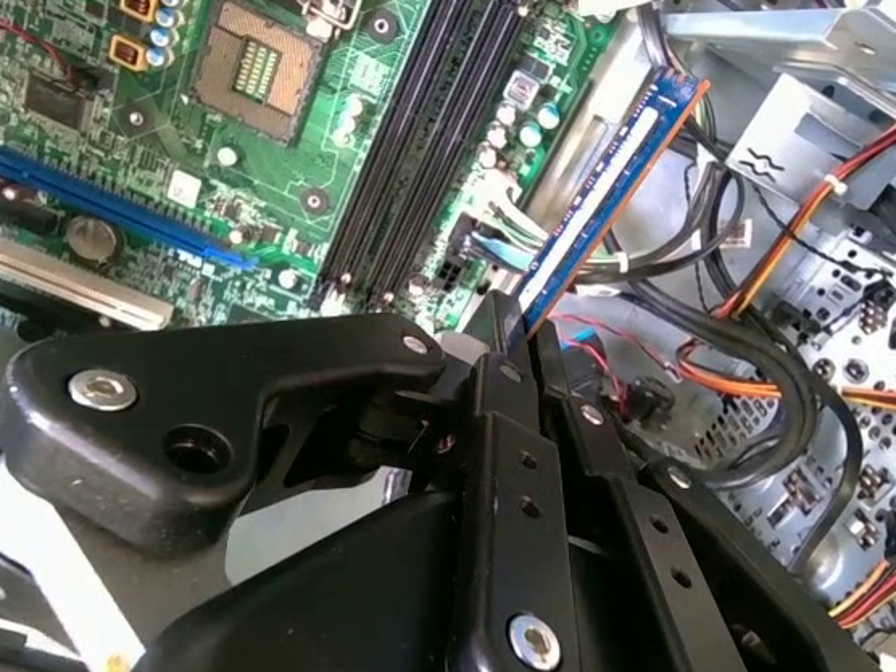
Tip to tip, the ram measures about 2.5 inches.
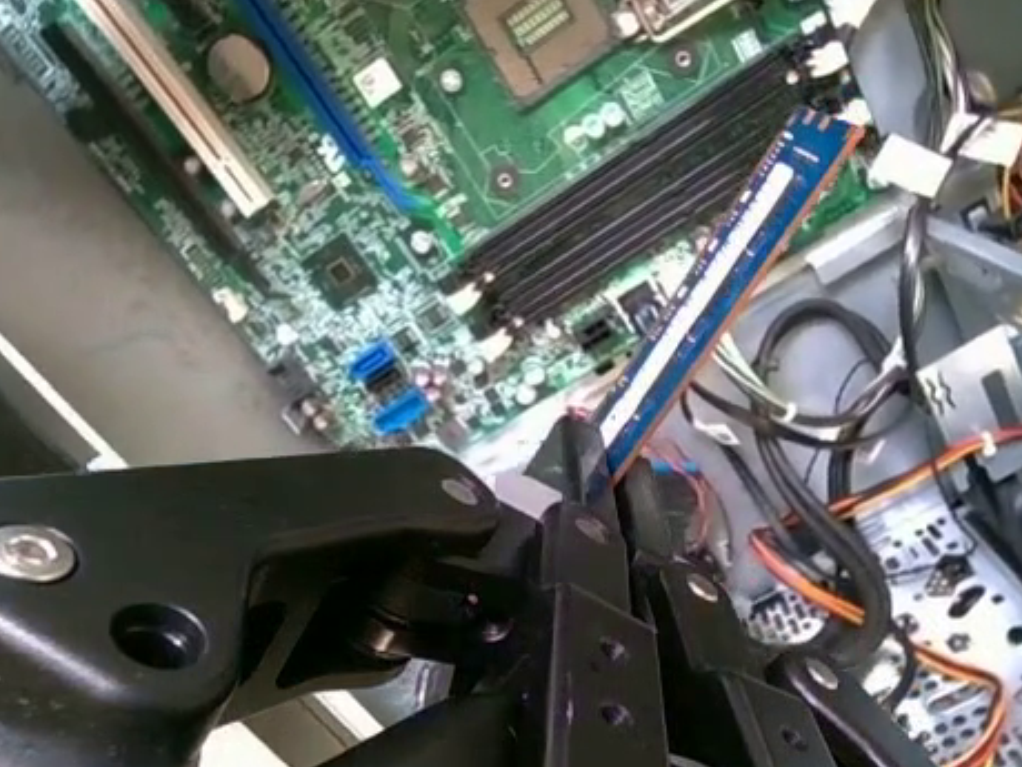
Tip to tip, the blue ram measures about 2.5 inches.
